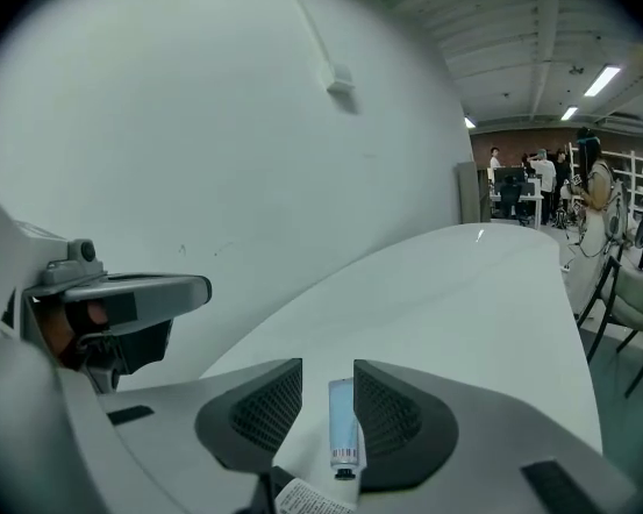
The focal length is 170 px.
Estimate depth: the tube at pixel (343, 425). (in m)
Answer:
Roughly 0.139 m.
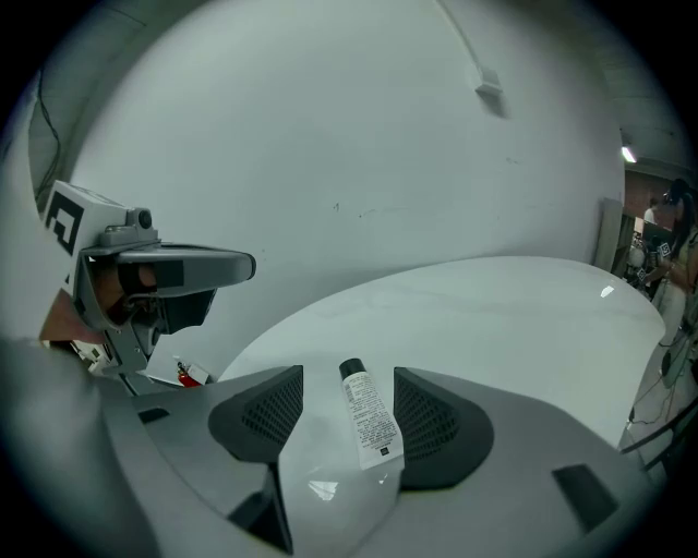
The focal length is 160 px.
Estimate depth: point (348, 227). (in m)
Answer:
Roughly 0.433 m.
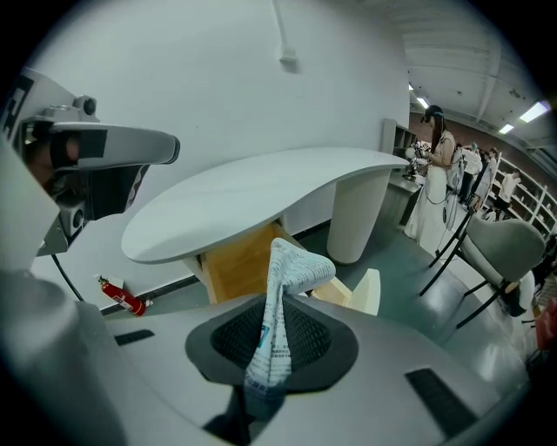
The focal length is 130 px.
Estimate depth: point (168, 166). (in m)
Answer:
Roughly 0.511 m.
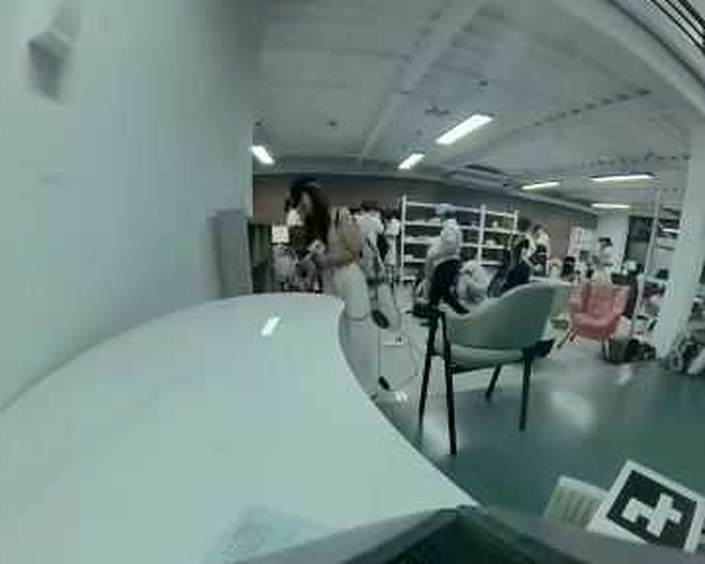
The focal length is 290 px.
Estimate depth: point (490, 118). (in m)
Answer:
Roughly 2.812 m.
